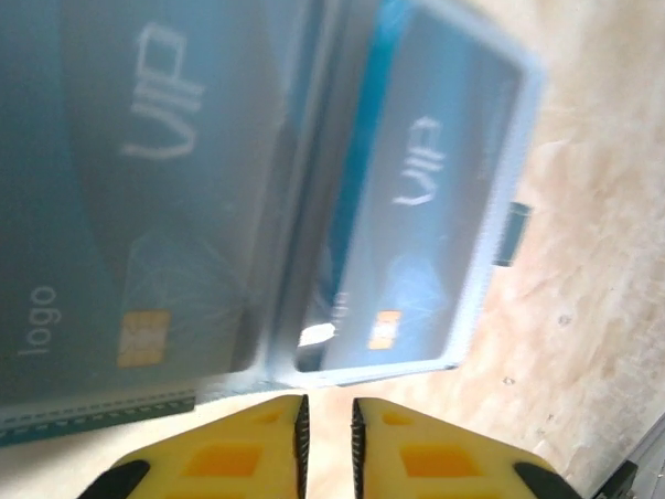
how far is the spot at (272, 435) from the spot at (296, 108) in real life
Answer:
around 6.2 cm
distance camera the spot at (272, 435)
Answer:
around 7.1 cm
Depth comparison between the spot at (296, 108) and the spot at (0, 42): which is farther?
Answer:
the spot at (296, 108)
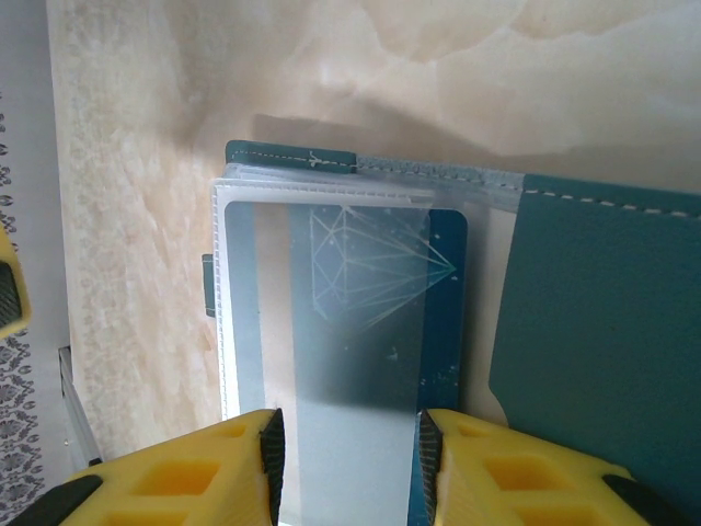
how far is the spot at (354, 23) from the spot at (113, 338) in real life
Answer:
around 33.0 cm
distance camera the spot at (665, 359)
Answer:
around 6.3 cm
Depth comparison between the spot at (504, 414) and the spot at (354, 23): which is farther?
Answer:
the spot at (354, 23)
